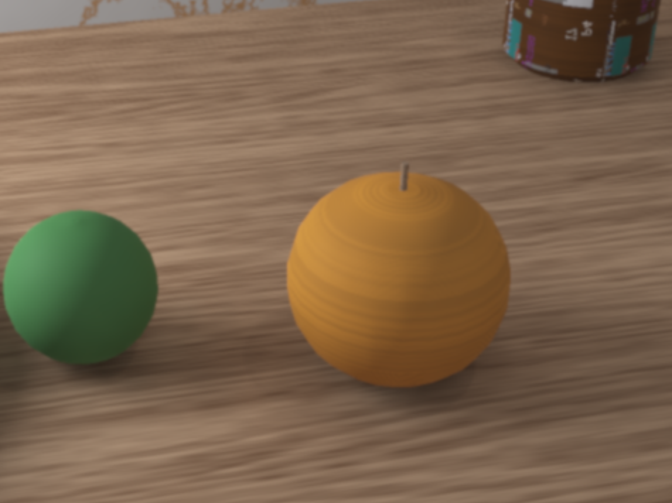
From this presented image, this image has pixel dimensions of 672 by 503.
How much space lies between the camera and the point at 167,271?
52.9cm

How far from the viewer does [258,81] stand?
69.3cm

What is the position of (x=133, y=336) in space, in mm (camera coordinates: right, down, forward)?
(-73, 31, 459)

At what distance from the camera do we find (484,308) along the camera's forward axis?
43.7 cm

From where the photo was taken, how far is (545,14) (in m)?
0.681

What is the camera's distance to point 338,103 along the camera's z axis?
671 mm

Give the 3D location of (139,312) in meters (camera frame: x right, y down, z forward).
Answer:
(-0.070, 0.022, 0.454)

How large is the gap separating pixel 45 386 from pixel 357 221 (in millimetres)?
130

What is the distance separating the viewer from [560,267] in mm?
541

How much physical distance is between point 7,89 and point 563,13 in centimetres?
29.6

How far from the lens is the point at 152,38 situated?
2.428 ft

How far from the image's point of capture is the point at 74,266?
0.439 metres
